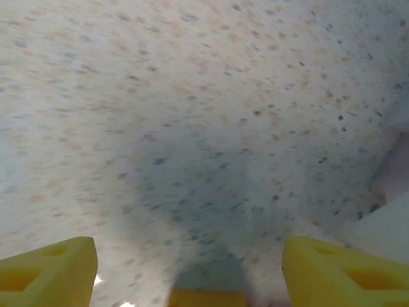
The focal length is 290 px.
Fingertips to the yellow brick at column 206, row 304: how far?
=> 4.2 centimeters, roughly.
